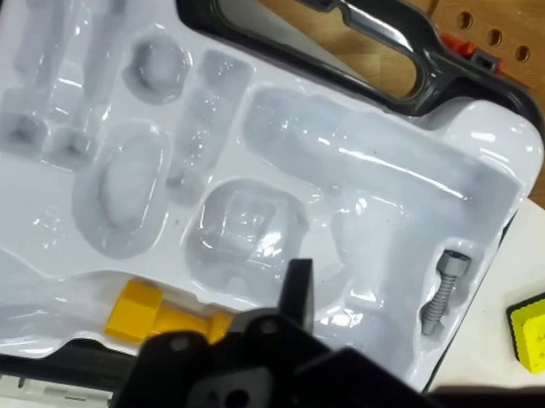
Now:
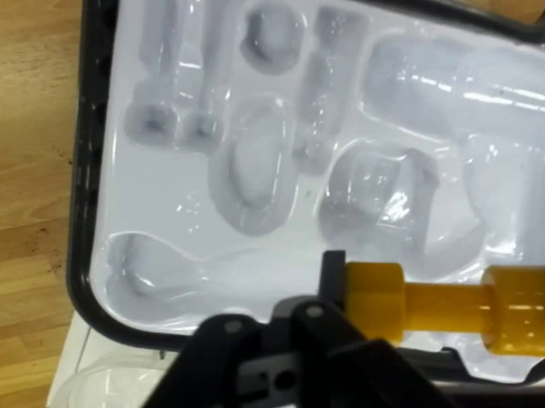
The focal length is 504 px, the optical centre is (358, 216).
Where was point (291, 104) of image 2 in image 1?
[170, 134]
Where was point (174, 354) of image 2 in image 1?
[8, 377]
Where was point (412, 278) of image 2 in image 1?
hidden
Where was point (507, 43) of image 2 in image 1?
[377, 110]
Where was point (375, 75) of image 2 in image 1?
[256, 120]
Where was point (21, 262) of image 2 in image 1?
out of view
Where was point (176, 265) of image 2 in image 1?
[24, 281]
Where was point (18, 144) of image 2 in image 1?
out of view
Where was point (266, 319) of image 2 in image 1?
[118, 346]
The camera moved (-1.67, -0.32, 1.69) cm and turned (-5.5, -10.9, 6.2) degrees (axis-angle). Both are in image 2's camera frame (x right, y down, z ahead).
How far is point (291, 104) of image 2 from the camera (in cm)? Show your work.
In image 1: (170, 134)
Lens distortion: small
Corrected for the turn = (170, 134) rotated by (5.5, 10.9, -6.2) degrees = (261, 104)
Parallax in x = 261 − 291 = -30 px
Pixels from centre = 261 − 358 = -97 px
Depth = (focal length × move right − pixels from centre × move ahead) / parallax = (504 × (-1.67) − (-97) × 1.69) / (-30) = (-841.68 − (-163.93)) / (-30) = -677.75 / (-30) = 22.6 cm
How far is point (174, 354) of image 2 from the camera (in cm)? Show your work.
In image 1: (8, 377)
Lens distortion: small
Corrected for the turn = (8, 377) rotated by (5.5, 10.9, -6.2) degrees = (156, 339)
Parallax in x = 156 − 174 = -18 px
Pixels from centre = 156 − 358 = -202 px
Depth = (focal length × move right − pixels from centre × move ahead) / parallax = (504 × (-1.67) − (-202) × 1.69) / (-18) = (-841.68 − (-341.38)) / (-18) = -500.3 / (-18) = 27.8 cm
